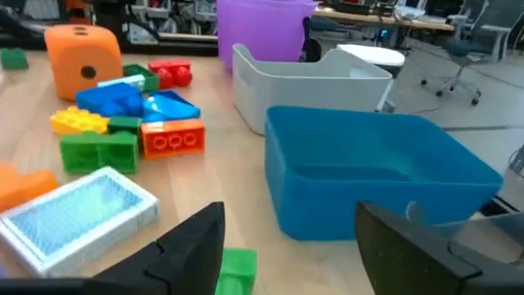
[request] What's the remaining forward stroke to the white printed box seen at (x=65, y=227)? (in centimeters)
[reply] 8.9 centimeters.
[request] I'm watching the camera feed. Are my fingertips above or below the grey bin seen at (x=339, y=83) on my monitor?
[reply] Below.
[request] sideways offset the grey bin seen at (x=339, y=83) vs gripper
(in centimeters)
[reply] Right 8.6 centimeters.
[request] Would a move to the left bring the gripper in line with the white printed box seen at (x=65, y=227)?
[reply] Yep.
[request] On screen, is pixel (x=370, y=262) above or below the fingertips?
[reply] Below.
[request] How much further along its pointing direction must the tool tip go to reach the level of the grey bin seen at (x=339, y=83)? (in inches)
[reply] 11.3 inches.
